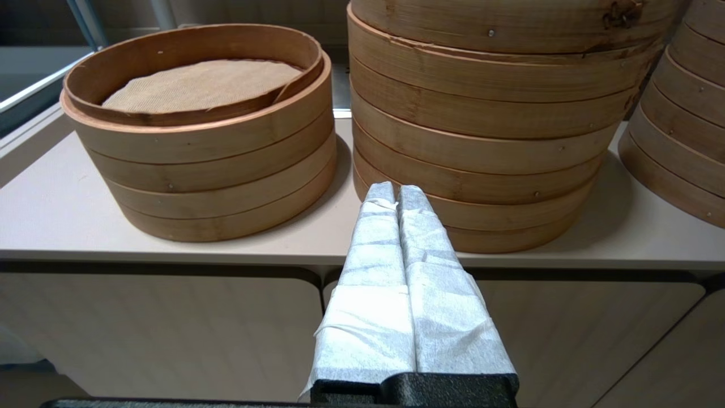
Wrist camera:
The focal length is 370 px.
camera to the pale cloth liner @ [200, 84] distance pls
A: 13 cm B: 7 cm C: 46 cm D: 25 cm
C
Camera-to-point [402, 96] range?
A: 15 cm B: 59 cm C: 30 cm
C
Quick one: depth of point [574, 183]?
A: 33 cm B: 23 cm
A
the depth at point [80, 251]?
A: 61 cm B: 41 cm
B
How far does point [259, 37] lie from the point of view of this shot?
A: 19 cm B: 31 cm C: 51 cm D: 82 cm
C
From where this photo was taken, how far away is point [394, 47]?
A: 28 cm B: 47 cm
A
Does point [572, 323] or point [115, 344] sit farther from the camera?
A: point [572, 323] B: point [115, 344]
B
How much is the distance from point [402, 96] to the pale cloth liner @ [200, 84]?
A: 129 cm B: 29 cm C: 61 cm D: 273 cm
B
